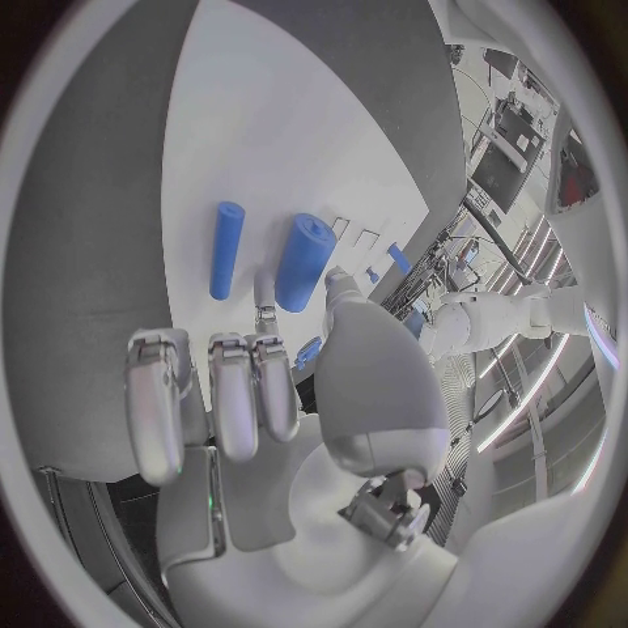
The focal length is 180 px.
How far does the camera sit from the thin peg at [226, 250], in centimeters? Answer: 9.0
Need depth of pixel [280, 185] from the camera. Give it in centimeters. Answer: 9.8
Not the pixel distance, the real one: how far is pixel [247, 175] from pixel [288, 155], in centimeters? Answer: 2.6
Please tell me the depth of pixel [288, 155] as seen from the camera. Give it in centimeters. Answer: 8.7
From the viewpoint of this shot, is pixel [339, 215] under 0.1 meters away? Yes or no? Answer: no
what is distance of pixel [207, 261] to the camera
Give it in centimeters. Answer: 10.2
